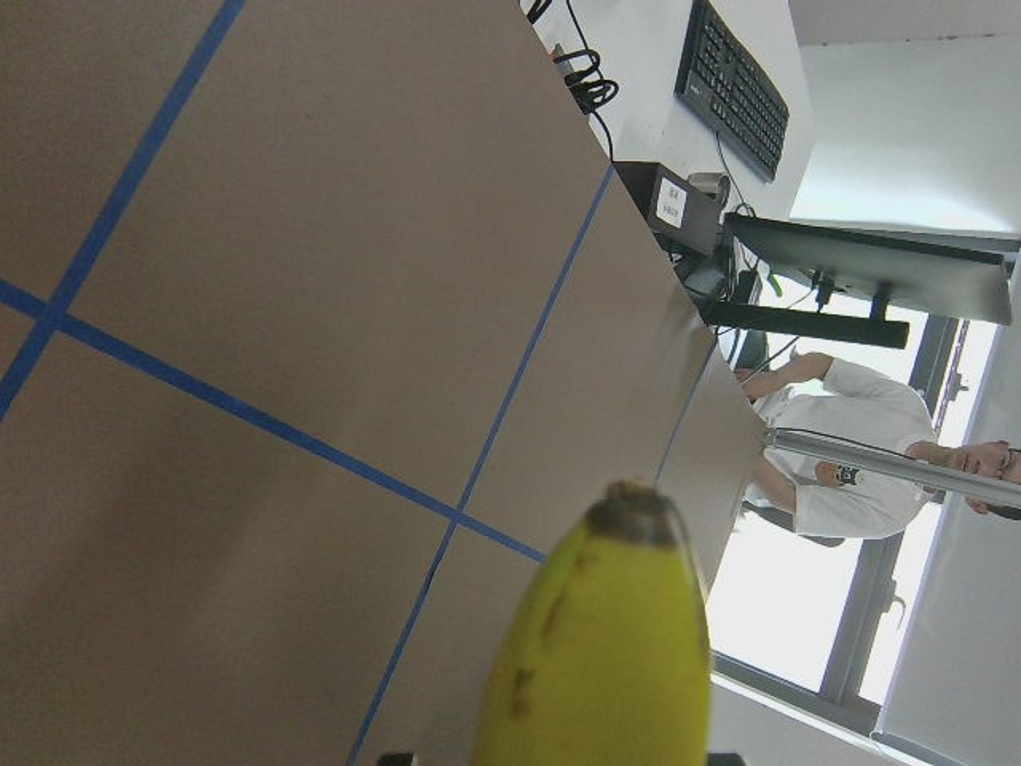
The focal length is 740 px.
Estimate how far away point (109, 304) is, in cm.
40.5
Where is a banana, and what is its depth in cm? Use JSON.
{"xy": [600, 669], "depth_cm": 11.6}
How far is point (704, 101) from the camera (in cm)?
112.5
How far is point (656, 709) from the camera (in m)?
0.11
